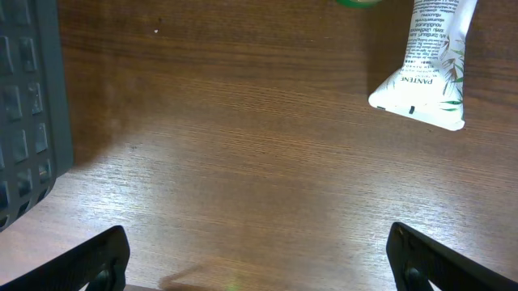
horizontal and vertical TCP correction for the tube: 126 mm right and 19 mm up
the tube offset from fingertips along pointing direction: 132 mm
